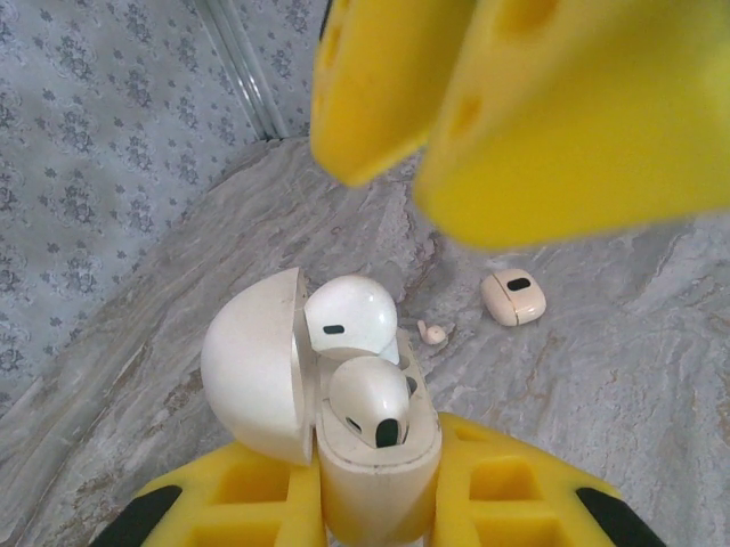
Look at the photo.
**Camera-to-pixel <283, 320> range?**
7.0 cm.

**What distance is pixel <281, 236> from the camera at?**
54.8 cm.

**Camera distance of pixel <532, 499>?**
6.3 cm.

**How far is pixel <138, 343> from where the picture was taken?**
47.5 cm.

